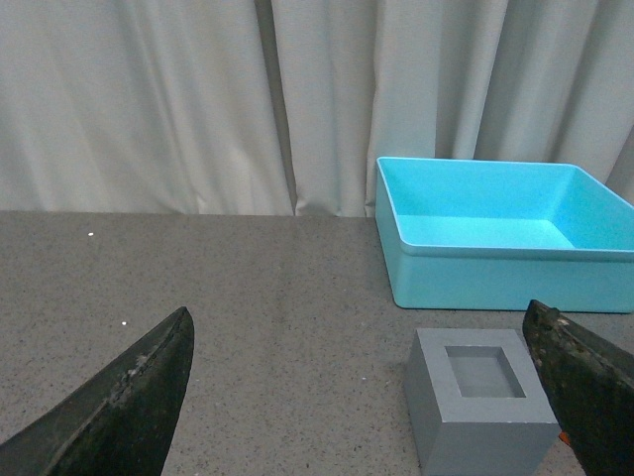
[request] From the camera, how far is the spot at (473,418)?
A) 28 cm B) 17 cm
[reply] A) 28 cm
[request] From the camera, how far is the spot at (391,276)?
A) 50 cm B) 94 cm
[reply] A) 50 cm
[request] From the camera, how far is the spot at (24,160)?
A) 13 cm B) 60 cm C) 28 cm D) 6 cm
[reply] B) 60 cm
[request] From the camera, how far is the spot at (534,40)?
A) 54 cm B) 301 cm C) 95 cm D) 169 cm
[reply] A) 54 cm
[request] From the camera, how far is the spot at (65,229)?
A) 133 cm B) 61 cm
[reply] B) 61 cm
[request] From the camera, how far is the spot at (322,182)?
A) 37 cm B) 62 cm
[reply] B) 62 cm
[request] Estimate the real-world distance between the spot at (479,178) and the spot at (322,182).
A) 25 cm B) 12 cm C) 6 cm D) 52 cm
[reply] A) 25 cm
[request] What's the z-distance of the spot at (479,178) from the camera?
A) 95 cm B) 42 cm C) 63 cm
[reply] C) 63 cm
